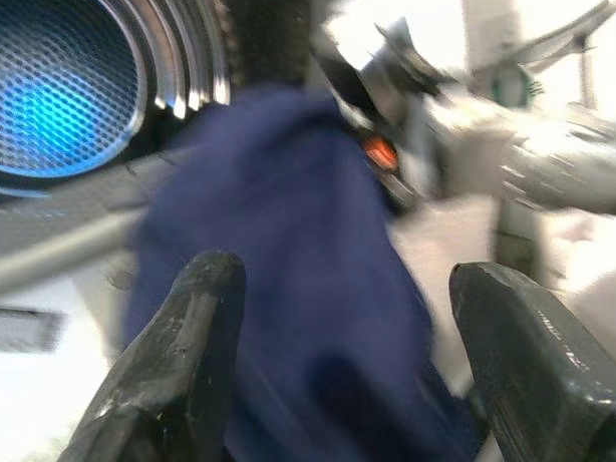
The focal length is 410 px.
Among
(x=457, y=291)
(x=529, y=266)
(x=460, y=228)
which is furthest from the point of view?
(x=529, y=266)

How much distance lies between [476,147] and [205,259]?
0.18 meters

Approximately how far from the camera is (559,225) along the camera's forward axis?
1.445ft

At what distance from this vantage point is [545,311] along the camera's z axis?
70 millimetres

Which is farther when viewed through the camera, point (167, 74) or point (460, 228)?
point (167, 74)

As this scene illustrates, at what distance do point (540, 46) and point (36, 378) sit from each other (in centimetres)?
45.8

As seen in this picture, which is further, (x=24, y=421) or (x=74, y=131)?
(x=74, y=131)

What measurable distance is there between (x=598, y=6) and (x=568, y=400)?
400 mm

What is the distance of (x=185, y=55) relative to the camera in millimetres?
686

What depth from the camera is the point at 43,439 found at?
0.639ft

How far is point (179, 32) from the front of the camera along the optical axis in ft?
2.19

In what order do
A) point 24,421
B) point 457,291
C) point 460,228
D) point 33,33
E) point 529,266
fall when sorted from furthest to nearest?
point 33,33, point 529,266, point 460,228, point 24,421, point 457,291

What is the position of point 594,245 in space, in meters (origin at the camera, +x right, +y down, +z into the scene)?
(0.293, 0.014, 0.412)

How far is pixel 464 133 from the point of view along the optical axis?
220mm

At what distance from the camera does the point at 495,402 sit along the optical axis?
0.08 m

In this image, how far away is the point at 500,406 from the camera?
2.91 inches

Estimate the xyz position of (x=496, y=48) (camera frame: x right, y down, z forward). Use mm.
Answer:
(183, -178, 393)

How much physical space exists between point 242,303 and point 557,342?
0.07 metres

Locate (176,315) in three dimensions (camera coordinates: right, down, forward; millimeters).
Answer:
(-22, 14, 69)

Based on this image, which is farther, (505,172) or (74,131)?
(74,131)

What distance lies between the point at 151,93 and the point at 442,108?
655 millimetres

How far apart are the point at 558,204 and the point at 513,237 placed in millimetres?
300

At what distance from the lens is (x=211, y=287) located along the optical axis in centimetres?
7.7
